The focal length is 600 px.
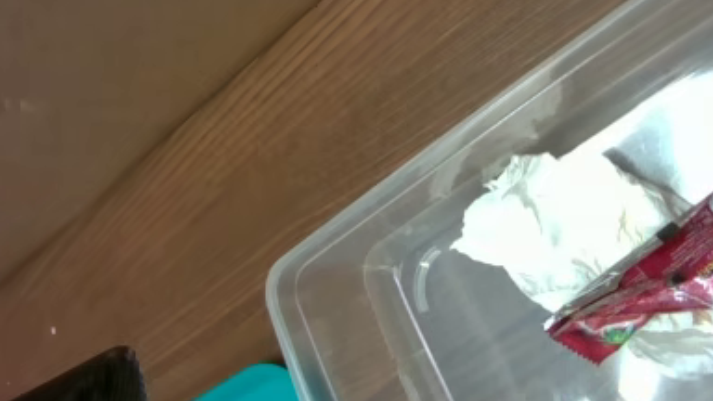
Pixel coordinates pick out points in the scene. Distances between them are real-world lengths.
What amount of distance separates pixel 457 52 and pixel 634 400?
221mm

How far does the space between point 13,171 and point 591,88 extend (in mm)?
432

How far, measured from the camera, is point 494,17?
1.156ft

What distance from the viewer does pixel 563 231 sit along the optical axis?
0.290 m

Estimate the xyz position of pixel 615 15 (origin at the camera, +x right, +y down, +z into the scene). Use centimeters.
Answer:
(10.1, -7.2, 21.9)

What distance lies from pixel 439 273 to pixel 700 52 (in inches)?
7.54

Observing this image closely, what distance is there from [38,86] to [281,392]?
26.0 centimetres

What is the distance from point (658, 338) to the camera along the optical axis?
0.264 meters

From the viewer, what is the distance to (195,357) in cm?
50.1

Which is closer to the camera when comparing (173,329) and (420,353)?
(420,353)

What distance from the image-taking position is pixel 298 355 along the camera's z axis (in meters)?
0.311

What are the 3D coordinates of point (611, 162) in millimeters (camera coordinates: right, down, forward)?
(124, -18, 278)

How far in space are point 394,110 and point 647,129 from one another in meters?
0.161

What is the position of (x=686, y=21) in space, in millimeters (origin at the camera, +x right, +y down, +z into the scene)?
(146, -79, 246)

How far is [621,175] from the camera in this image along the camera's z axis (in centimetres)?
27.5

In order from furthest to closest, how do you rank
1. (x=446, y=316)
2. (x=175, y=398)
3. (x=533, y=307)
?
(x=175, y=398)
(x=446, y=316)
(x=533, y=307)

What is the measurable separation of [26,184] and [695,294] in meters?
0.492

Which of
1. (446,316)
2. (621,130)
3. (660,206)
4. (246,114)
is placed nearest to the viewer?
(660,206)

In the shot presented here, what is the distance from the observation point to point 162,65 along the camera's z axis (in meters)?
0.435

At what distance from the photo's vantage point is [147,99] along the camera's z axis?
0.468m

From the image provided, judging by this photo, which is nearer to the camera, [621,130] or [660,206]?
[660,206]

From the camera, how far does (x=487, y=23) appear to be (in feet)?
1.165

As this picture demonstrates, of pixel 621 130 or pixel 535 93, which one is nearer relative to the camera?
pixel 535 93
